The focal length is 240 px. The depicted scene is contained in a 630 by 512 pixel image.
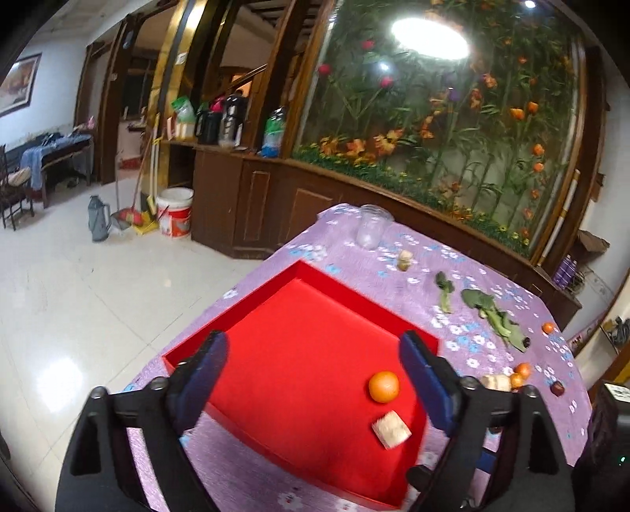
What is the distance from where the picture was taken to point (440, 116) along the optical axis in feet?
3.405

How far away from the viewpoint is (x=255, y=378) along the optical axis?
8.38 inches

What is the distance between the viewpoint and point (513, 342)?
0.366 meters

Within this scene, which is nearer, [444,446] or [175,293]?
[444,446]

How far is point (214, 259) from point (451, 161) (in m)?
1.660

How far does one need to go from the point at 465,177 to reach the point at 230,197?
1.464 metres

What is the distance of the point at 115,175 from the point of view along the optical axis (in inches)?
93.21

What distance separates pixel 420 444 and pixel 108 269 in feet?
5.911

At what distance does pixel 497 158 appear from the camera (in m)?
1.043

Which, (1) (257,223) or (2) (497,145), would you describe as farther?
(1) (257,223)

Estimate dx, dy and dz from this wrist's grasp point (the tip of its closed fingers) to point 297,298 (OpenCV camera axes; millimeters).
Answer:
(-22, 10, 197)

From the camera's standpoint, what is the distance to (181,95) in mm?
1305

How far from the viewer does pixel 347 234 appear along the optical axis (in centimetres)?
57.8

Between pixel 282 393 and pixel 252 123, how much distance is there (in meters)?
1.581

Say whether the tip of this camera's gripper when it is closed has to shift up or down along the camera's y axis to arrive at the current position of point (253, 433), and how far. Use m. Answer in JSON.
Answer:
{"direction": "down", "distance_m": 0.110}

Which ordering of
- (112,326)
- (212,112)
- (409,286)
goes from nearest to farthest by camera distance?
(409,286)
(112,326)
(212,112)

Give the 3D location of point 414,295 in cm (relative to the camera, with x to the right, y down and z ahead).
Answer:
(18.9, 5.7, 42.8)

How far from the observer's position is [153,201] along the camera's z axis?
5.392 ft

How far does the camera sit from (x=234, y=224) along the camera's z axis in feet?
4.984

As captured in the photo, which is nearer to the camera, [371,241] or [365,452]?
[365,452]

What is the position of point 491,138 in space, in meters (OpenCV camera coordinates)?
(1.048, -0.751, 0.991)

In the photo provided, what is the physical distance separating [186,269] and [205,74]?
1610 millimetres

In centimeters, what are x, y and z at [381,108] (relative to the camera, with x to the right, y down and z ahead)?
(38.4, -89.9, 113.8)

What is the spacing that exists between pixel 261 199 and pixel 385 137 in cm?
86.1

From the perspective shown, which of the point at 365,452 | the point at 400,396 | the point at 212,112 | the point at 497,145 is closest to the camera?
the point at 365,452

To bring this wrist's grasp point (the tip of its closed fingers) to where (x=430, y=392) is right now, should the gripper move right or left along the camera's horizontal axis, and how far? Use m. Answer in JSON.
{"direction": "right", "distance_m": 0.041}

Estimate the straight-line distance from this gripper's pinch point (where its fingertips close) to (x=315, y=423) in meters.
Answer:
0.127
